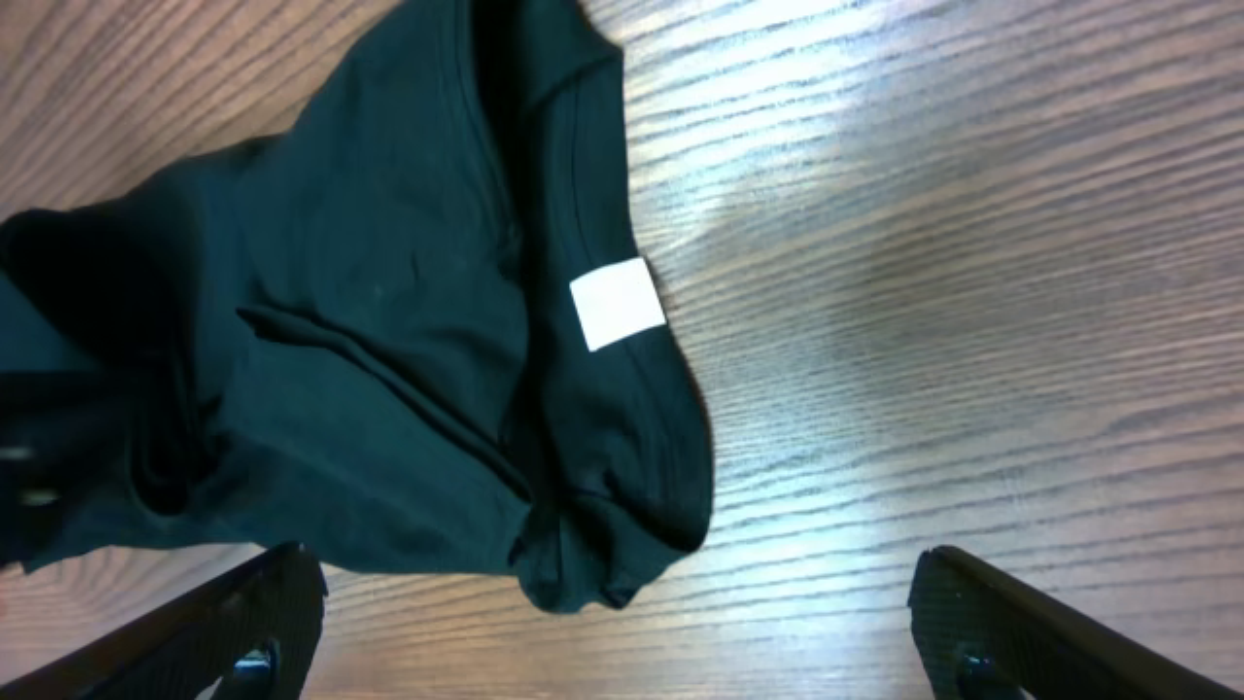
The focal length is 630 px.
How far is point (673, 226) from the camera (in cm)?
22.3
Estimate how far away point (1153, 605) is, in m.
0.214
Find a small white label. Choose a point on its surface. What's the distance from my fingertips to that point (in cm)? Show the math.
Where the fingertips would meet: pixel (614, 579), depth ≈ 9.5 cm
Small white label: pixel (617, 304), depth ≈ 23.2 cm
Forward = object depth - fingertip depth = 23.2 - 9.5 = 13.7 cm
Right of the fingertips ≈ 0.1 cm
Down from the fingertips ≈ -5.1 cm
Total distance = √(forward² + right² + down²) = √(13.7² + 0.1² + (-5.1)²) = 14.6 cm
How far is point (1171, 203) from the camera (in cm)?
17.5
